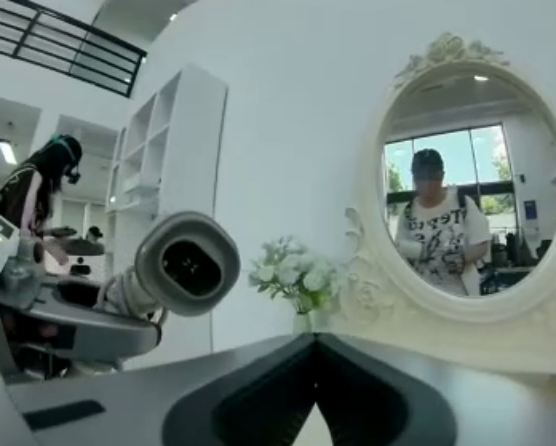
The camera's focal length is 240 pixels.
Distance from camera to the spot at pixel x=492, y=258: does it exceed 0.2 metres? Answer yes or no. Yes.
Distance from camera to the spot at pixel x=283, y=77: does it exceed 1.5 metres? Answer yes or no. No.
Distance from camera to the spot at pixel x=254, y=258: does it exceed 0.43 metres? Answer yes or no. Yes.
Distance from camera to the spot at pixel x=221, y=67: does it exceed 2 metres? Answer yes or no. No.
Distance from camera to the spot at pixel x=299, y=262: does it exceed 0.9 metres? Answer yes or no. No.
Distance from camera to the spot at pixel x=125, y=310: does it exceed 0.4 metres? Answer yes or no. No.
